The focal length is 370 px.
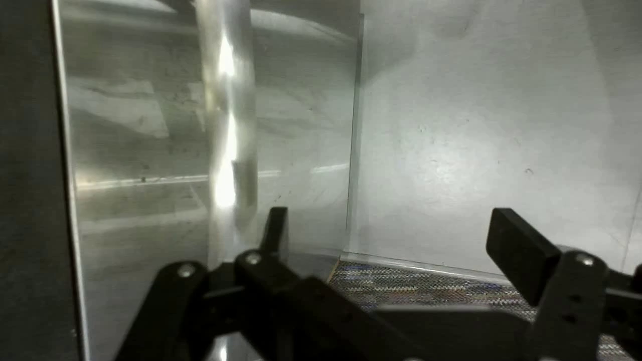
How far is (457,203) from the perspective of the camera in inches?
36.32

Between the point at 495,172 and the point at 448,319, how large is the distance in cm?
88.3

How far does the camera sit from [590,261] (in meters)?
0.113

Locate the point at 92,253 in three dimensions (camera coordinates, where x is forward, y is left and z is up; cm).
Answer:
(17.5, 10.9, -3.5)

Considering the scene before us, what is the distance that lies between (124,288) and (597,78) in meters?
0.957

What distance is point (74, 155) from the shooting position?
159mm

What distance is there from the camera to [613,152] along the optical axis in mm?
817

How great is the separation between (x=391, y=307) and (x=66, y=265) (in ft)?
3.158

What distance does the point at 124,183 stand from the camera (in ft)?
0.610

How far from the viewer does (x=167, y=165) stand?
0.214m

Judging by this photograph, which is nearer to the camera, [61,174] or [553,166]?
[61,174]

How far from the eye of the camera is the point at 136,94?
0.604 ft

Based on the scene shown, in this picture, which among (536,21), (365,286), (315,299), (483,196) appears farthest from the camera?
(365,286)

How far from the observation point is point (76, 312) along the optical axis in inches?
6.72

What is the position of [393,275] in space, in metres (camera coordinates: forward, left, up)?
(0.996, -0.196, -0.256)

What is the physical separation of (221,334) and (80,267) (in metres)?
0.099

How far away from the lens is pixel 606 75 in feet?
2.577

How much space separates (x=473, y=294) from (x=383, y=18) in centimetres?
73.0

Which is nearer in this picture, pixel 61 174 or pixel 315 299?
pixel 315 299

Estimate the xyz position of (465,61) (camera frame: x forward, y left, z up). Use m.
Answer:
(0.848, -0.331, 0.275)

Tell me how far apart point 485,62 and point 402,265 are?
1.774ft

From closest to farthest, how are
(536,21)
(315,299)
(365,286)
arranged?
(315,299), (536,21), (365,286)

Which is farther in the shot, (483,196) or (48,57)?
(483,196)
